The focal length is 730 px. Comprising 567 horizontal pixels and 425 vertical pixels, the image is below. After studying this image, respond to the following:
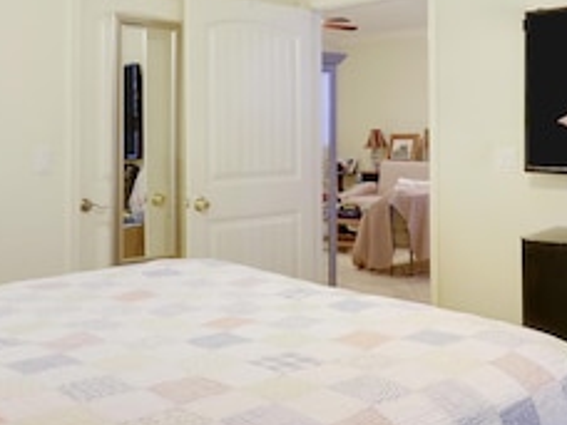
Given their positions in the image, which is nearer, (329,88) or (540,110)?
(540,110)

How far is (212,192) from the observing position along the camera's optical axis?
371 centimetres

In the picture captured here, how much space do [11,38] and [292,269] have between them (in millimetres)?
1916

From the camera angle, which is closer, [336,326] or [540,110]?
[336,326]

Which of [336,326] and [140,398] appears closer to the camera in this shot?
[140,398]

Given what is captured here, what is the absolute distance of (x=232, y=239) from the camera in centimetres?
383

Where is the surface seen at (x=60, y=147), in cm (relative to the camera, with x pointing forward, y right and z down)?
(333, -100, -31)

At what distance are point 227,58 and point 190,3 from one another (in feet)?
1.11

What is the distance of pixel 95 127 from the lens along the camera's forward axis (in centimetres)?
349

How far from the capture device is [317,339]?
1616mm

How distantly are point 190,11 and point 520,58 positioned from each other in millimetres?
1605

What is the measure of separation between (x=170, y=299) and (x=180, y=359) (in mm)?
548

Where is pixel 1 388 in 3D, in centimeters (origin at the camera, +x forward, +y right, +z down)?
(133, -49, 30)

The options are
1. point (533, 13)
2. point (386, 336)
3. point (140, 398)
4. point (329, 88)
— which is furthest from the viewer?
point (329, 88)

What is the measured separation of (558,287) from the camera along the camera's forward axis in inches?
110

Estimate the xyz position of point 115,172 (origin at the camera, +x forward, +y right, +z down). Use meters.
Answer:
(3.57, -0.81, -0.21)

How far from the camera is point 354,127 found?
9.58 m

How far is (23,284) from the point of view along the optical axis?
7.34 feet

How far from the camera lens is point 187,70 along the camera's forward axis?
3590 mm

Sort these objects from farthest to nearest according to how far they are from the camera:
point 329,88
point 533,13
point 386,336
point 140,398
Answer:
point 329,88 → point 533,13 → point 386,336 → point 140,398

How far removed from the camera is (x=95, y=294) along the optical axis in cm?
208

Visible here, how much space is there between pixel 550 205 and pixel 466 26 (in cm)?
94

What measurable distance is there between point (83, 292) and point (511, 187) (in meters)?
2.06
